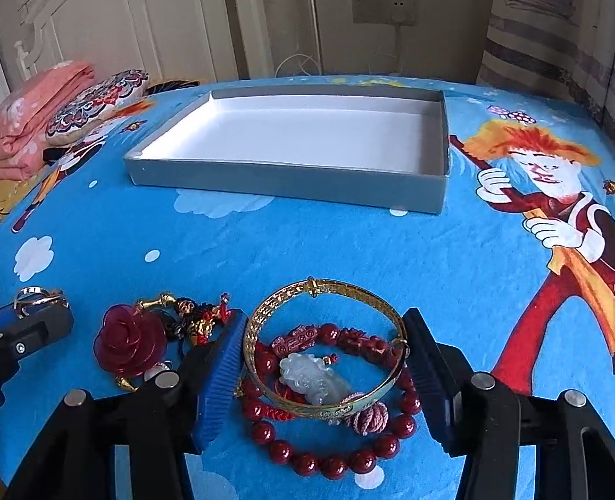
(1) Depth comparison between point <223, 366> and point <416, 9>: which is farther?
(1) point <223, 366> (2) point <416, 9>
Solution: 2
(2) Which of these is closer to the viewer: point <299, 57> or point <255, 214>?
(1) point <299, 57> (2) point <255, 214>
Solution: 2
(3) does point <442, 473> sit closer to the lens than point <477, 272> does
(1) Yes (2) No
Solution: 1
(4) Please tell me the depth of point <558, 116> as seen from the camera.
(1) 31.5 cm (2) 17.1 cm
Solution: 1
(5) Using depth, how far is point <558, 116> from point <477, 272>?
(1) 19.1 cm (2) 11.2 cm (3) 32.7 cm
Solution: 3
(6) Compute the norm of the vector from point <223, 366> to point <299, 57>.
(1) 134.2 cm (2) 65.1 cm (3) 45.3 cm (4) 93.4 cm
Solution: 4
